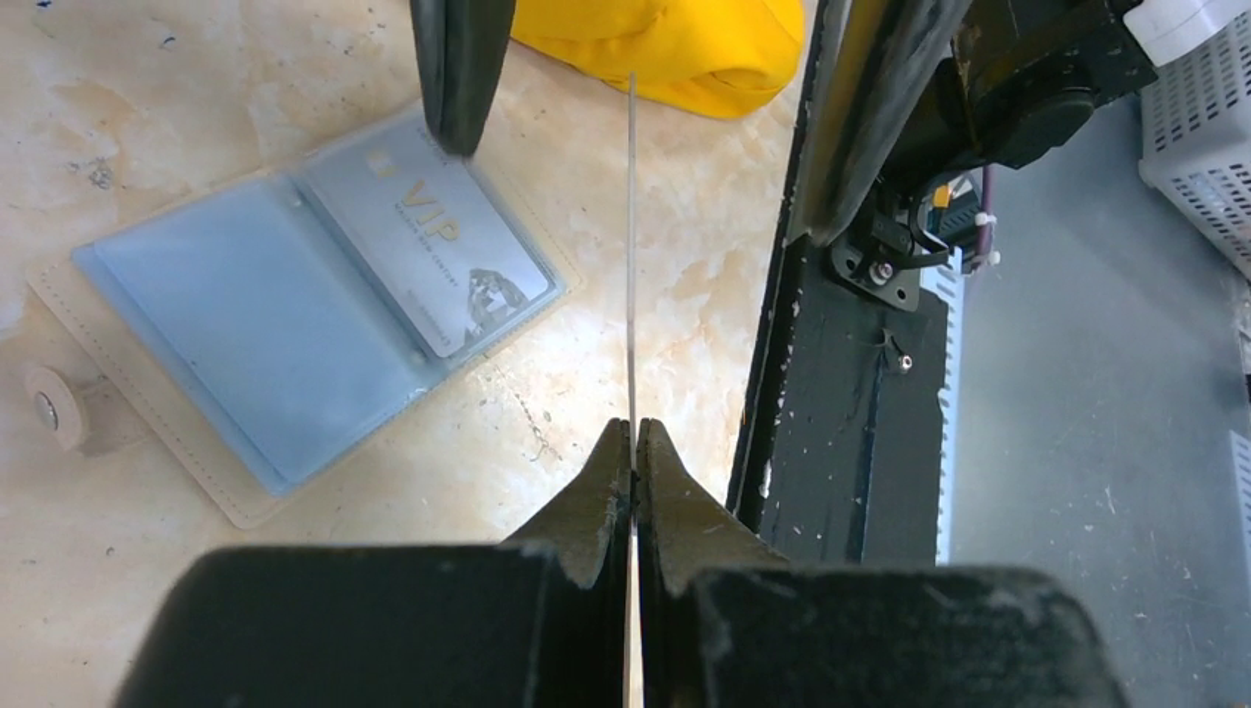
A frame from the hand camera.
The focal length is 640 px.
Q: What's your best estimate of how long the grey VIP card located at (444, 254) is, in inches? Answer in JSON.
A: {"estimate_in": 3.6}
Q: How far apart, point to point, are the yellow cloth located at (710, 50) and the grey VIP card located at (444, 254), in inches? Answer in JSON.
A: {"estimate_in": 5.6}
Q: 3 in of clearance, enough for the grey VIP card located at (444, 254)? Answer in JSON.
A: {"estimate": true}
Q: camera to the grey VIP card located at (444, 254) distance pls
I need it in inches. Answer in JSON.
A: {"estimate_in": 9.7}
